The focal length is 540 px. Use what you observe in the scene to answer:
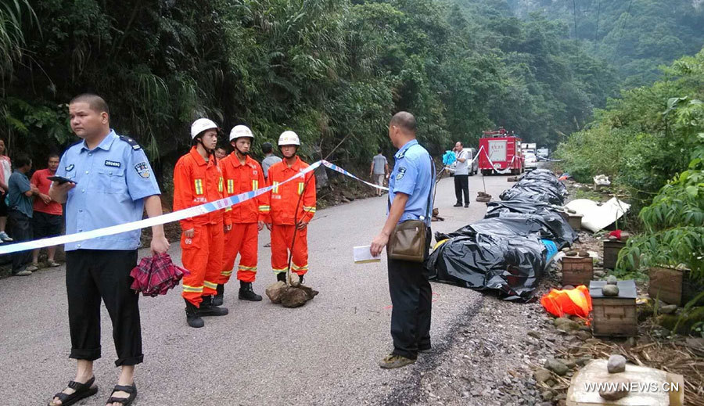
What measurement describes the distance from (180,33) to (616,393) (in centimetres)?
1046

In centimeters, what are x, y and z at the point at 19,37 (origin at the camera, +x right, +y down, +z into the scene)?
(-518, -258, 841)

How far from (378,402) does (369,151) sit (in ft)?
60.4

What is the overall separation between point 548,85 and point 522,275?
56437 millimetres

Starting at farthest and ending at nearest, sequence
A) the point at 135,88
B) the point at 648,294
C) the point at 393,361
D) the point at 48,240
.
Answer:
the point at 135,88, the point at 648,294, the point at 393,361, the point at 48,240

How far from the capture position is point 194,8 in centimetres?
1145

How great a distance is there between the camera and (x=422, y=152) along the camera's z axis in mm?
4223

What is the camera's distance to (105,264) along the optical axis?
135 inches

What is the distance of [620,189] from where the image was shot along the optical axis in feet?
39.8

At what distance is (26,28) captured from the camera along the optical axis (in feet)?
28.7

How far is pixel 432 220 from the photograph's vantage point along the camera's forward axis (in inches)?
473

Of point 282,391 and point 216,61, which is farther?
point 216,61

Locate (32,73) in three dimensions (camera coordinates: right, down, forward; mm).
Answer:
(-5329, -2152, 9008)

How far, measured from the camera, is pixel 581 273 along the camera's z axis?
22.4 feet

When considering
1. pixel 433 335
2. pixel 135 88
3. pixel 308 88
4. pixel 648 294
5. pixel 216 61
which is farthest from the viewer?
pixel 308 88

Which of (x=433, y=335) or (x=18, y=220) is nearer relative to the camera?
(x=433, y=335)

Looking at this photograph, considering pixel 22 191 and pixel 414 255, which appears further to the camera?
pixel 22 191

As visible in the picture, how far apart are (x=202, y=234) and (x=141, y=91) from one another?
6374mm

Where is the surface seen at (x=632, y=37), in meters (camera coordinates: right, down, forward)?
(37.09, -21.93, 71.44)

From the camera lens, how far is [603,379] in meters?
3.35

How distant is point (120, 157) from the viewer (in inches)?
139

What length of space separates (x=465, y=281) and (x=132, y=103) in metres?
7.37

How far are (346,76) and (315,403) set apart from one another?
17692 mm
